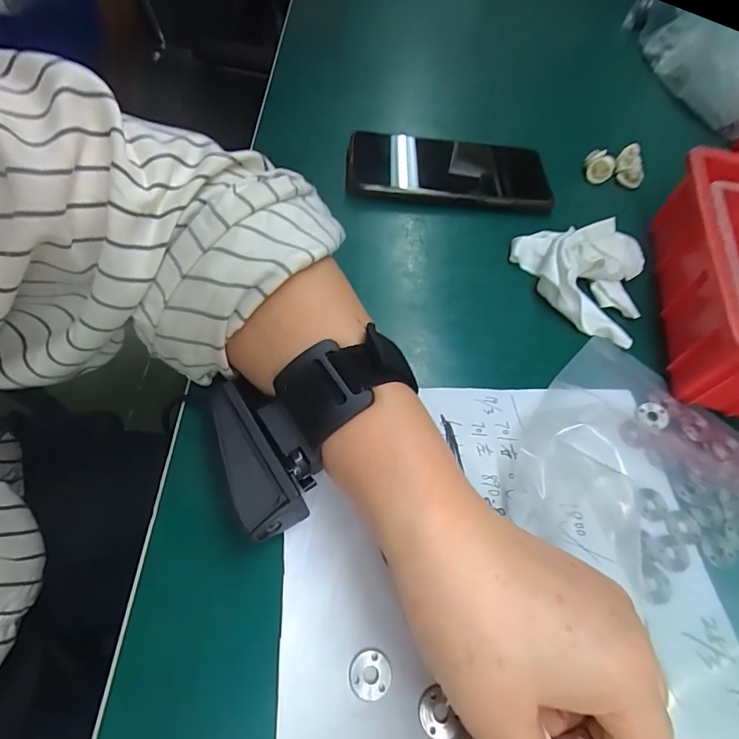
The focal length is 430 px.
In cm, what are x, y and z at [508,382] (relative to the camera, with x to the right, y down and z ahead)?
(8.4, 0.8, 26.1)

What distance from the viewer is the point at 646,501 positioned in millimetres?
232

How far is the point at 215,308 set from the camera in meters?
0.189

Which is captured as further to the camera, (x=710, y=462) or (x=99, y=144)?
(x=710, y=462)

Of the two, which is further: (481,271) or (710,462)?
(481,271)

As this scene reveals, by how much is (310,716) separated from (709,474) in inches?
9.29

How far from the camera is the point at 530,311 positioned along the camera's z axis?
0.304 meters

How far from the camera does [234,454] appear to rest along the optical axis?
18.8 centimetres

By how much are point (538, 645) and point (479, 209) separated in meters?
0.309

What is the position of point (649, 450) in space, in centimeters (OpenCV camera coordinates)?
(16.1, 4.7, 25.0)

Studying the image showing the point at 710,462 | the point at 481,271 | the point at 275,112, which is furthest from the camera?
the point at 275,112

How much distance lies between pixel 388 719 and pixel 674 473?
19.4cm

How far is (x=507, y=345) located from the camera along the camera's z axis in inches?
11.04

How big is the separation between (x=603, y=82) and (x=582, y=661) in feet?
2.852

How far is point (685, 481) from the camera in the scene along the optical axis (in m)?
0.238

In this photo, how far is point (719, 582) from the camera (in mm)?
213

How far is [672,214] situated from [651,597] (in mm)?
276

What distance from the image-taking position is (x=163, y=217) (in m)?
0.197

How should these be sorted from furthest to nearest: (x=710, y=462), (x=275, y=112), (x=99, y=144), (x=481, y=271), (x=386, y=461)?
(x=275, y=112), (x=481, y=271), (x=710, y=462), (x=99, y=144), (x=386, y=461)

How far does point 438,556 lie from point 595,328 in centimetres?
21.2

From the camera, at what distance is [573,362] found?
27.3 cm

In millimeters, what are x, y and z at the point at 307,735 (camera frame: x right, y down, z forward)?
(-24, 141, 167)

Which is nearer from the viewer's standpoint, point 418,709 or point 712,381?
point 418,709
